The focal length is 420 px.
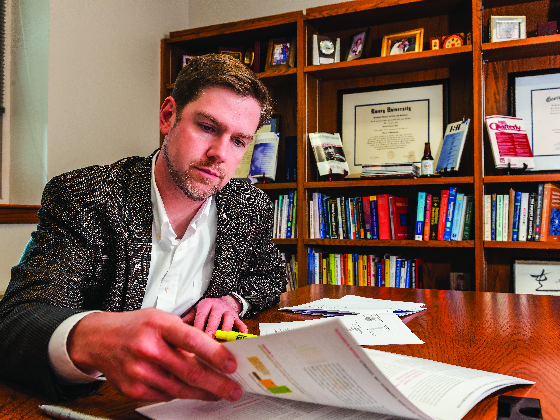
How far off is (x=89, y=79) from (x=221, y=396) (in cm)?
238

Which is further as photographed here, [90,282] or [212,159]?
[212,159]

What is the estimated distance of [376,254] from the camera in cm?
253

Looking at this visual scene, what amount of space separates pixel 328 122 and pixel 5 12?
186cm

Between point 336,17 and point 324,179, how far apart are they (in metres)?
0.96

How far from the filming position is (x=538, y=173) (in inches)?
88.8

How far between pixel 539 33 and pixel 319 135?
4.08 ft

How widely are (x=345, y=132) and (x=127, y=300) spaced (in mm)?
2053

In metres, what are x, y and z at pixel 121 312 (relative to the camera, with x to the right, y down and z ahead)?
(-0.20, 0.13, 0.52)

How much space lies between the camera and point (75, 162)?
2.29m

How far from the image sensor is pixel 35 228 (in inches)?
81.2

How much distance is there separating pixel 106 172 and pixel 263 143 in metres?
1.73

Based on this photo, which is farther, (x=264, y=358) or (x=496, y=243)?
(x=496, y=243)

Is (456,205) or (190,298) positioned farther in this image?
(456,205)

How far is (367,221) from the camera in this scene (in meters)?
2.43

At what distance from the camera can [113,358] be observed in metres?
0.46

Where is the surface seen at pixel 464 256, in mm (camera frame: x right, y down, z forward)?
(1050, 262, 2397)

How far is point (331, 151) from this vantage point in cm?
255

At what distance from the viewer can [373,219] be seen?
7.91ft

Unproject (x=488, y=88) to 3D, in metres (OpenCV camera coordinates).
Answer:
(1.18, -0.69, 2.38)

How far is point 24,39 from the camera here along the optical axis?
219 centimetres

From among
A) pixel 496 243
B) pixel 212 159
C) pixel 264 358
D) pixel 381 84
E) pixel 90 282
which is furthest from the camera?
pixel 381 84

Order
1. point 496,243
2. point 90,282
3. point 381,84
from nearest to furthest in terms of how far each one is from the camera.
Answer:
point 90,282
point 496,243
point 381,84
